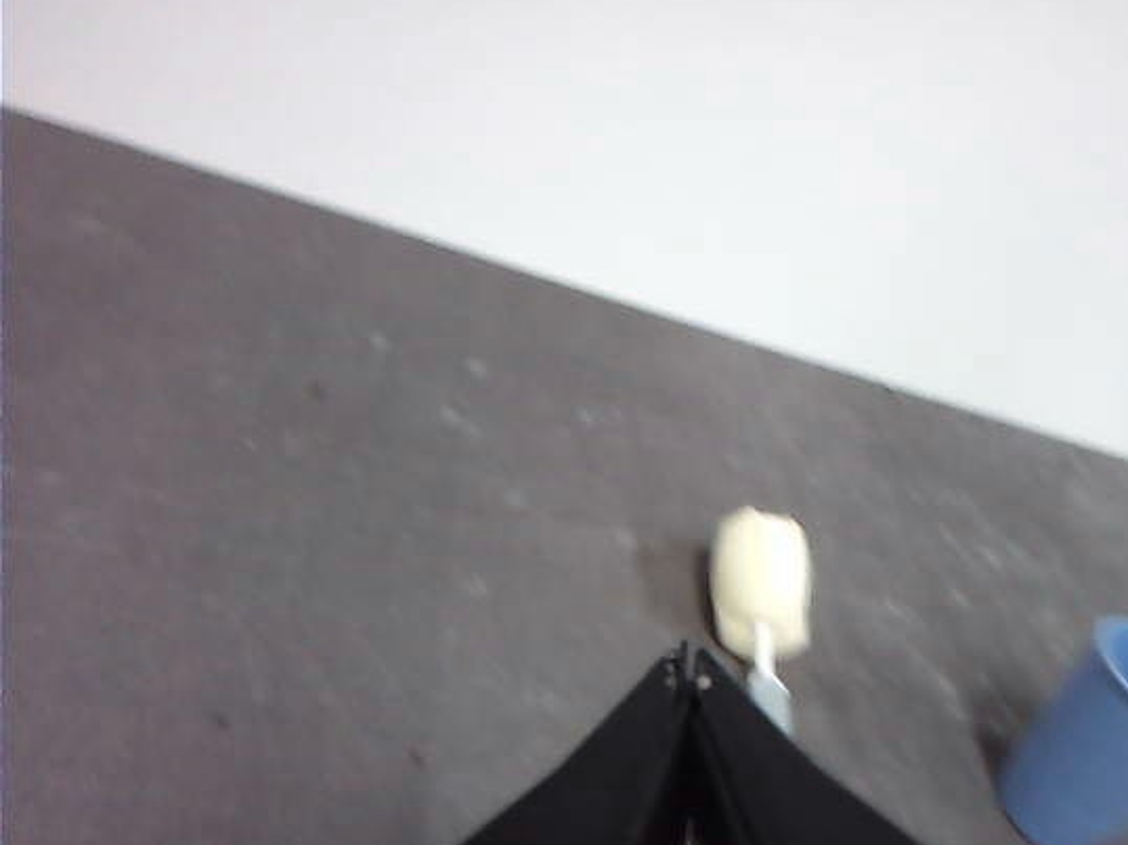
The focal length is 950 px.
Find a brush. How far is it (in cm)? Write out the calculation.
Location: (757, 596)
Edge pixels: (716, 620), (808, 620)
Size in the image = 808 - 716 = 92 px
Physical size ≈ 4.9 cm
Distance from the camera = focal length * physical size / size in the image = 950 * 4.9 / 92 = 50.6 cm
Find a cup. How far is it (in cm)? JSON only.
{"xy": [1124, 734], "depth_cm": 44.2}
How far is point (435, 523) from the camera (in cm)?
49.5
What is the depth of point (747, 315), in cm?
86.5
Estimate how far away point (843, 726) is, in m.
0.500
